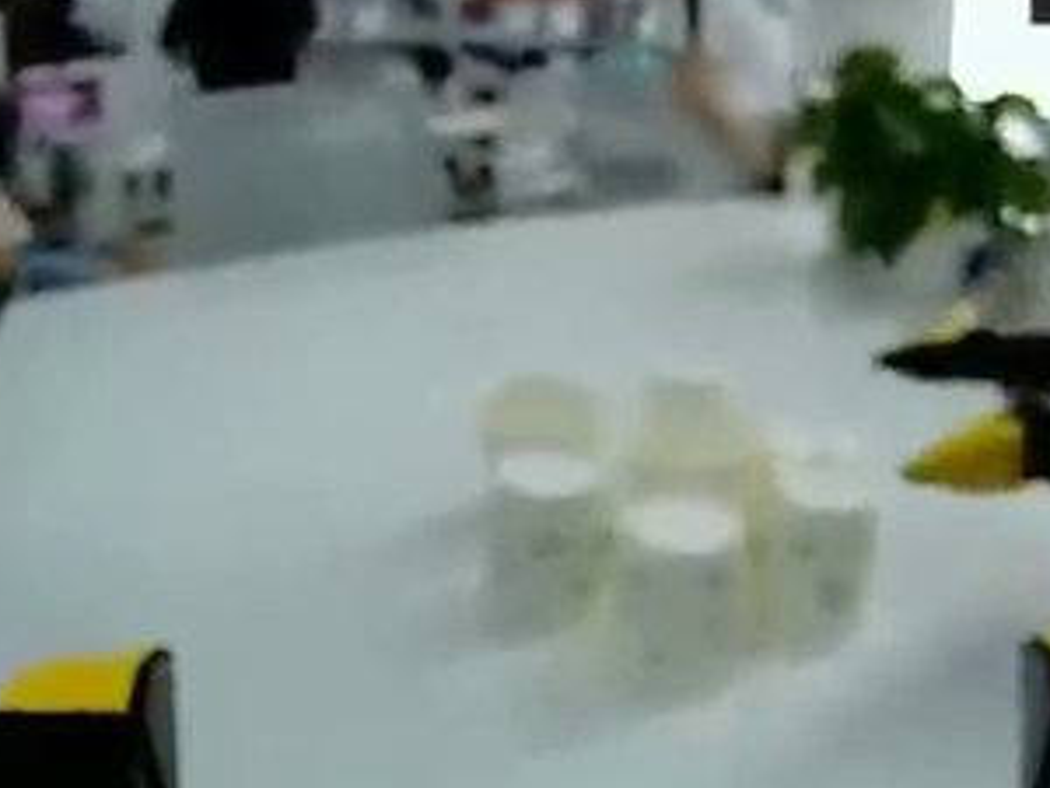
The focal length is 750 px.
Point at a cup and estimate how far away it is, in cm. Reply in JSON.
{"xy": [680, 558], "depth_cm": 29.4}
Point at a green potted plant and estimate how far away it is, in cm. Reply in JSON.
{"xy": [911, 159], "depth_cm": 74.4}
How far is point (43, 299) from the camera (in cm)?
87.8
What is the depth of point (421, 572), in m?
0.40
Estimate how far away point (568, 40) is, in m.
5.29
